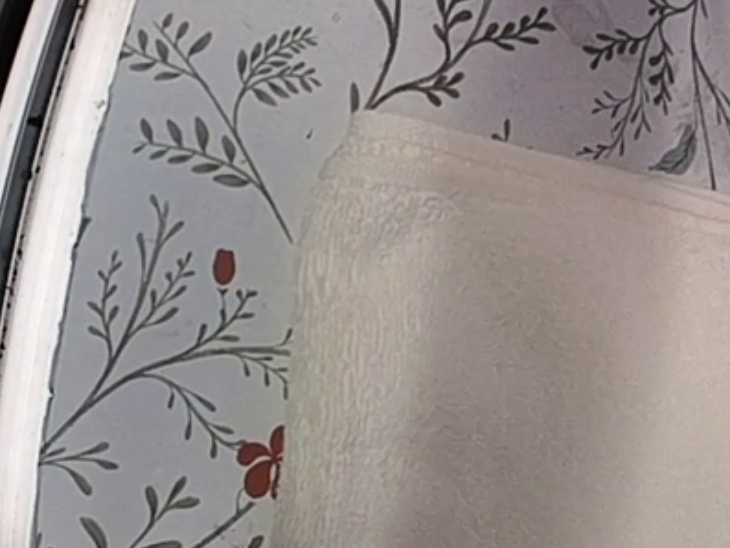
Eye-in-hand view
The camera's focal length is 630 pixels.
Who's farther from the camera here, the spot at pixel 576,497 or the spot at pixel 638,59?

The spot at pixel 638,59.

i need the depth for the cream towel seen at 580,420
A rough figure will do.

6 in.

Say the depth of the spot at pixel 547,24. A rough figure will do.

7 in.

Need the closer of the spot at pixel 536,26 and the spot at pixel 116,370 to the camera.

The spot at pixel 116,370.

